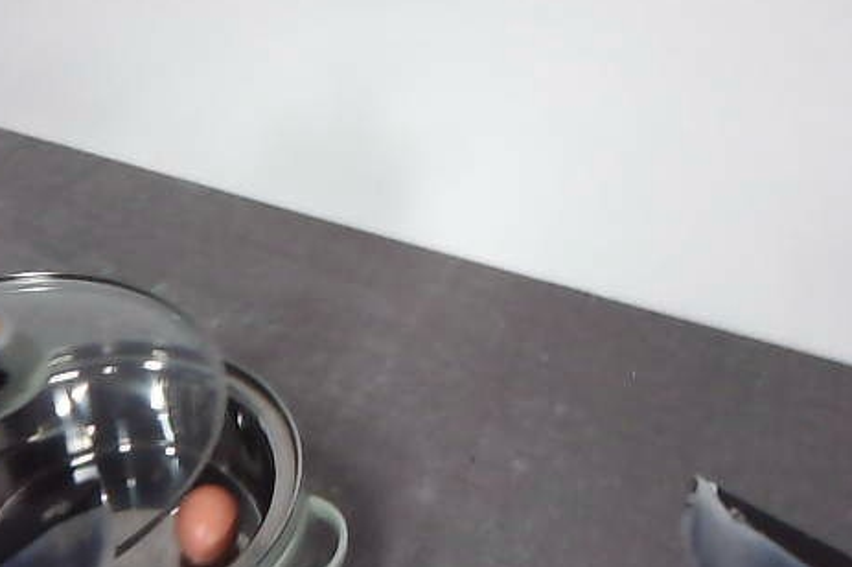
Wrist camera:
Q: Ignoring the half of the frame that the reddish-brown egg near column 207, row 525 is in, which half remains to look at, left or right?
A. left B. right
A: B
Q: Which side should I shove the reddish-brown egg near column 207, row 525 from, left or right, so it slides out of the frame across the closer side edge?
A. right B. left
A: A
